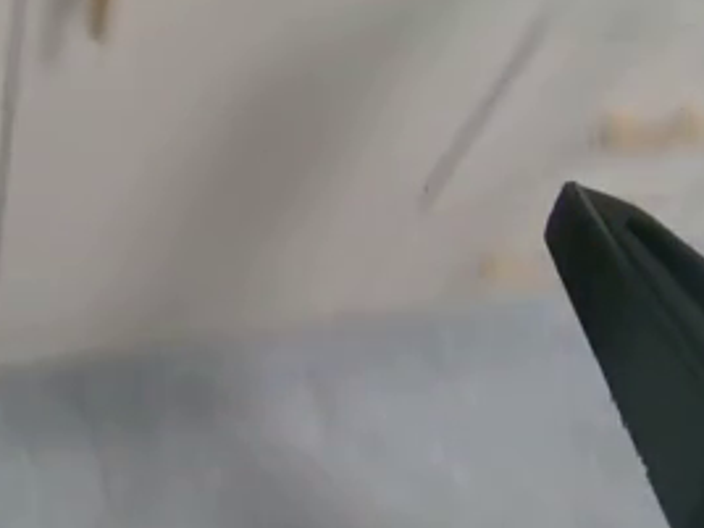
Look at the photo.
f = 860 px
Compare the point at <190, 203> with the point at <337, 235>: which one is closer to the camera? Format: JSON
=> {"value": "point at <190, 203>"}
Depth of the point at <6, 405> from the viewer (mm)? Format: JSON
=> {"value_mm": 857}
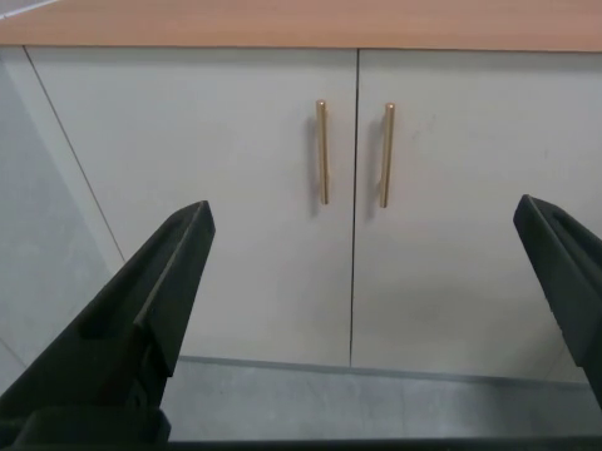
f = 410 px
Compare the point at <344, 123> with the point at <511, 325>: which one is closer to the camera? Format: JSON
=> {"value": "point at <344, 123>"}
Depth of the point at <512, 312> from the viewer (mm)? Format: JSON
=> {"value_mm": 664}
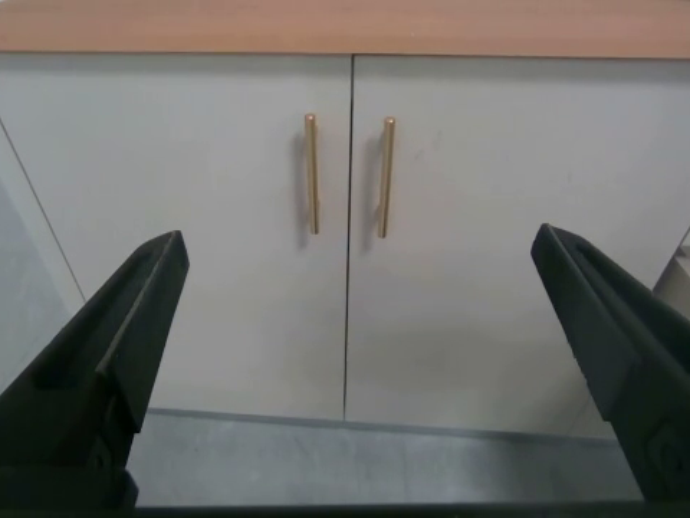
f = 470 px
Compare the point at <444, 344> with the point at <679, 25>: which one is closer to the camera? Format: JSON
=> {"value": "point at <679, 25>"}
Depth of the point at <368, 97> from the viewer (mm)? Format: JSON
=> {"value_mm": 463}
